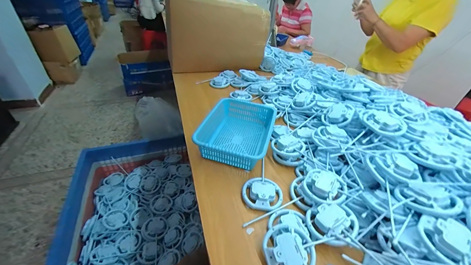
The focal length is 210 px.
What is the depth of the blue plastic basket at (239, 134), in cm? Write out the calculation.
Edge pixels: (193, 132), (266, 153)
Physical size ≈ 25.6 cm
Apparent size = sqrt((266 - 193)^2 + (153 - 132)^2) = 76 px
Depth = focal length * physical size / apparent size = 210 * 25.6 / 76 = 70.7 cm
